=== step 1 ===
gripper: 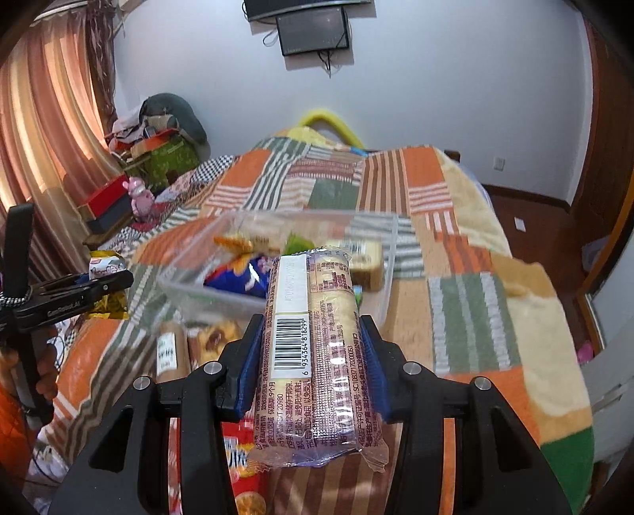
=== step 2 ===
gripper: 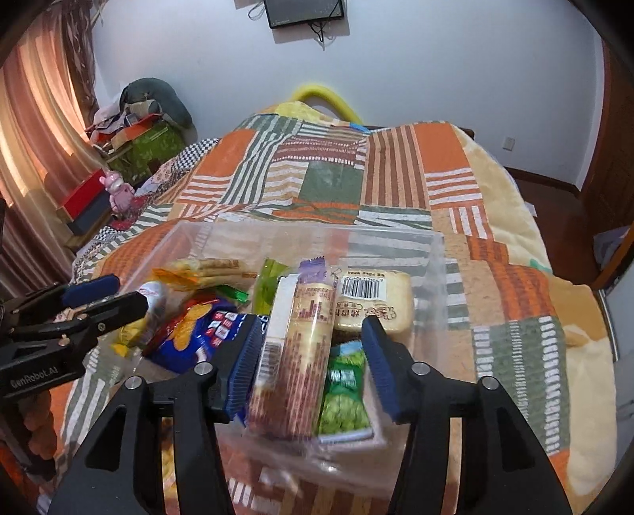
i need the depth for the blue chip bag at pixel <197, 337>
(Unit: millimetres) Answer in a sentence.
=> The blue chip bag at pixel <197, 337> is at a depth of 142 millimetres.
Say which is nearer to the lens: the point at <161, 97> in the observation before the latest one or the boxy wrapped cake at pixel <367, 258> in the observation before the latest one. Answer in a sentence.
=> Of the point at <161, 97> in the observation before the latest one and the boxy wrapped cake at pixel <367, 258> in the observation before the latest one, the shallower in depth is the boxy wrapped cake at pixel <367, 258> in the observation before the latest one.
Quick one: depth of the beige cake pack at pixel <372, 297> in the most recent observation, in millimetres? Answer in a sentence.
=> The distance from the camera to the beige cake pack at pixel <372, 297> in the most recent observation comes out to 168 millimetres.
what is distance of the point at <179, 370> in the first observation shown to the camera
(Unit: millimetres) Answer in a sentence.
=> Relative to the camera, the point at <179, 370> in the first observation shown sits at a depth of 202 millimetres.
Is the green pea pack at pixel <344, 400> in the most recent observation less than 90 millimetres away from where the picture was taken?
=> No
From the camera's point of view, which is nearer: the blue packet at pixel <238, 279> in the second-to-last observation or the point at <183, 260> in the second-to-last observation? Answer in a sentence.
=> Looking at the blue packet at pixel <238, 279> in the second-to-last observation and the point at <183, 260> in the second-to-last observation, what sits nearer the lens is the blue packet at pixel <238, 279> in the second-to-last observation.
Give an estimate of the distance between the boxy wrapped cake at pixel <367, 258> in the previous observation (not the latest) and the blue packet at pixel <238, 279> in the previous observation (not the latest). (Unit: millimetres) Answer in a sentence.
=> The distance separating the boxy wrapped cake at pixel <367, 258> in the previous observation (not the latest) and the blue packet at pixel <238, 279> in the previous observation (not the latest) is roughly 143 millimetres.
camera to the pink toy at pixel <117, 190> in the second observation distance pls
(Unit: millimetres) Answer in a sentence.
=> From where the picture was taken, the pink toy at pixel <117, 190> in the second observation is about 765 millimetres away.
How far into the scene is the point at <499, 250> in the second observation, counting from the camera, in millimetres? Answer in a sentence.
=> Relative to the camera, the point at <499, 250> in the second observation sits at a depth of 254 millimetres.
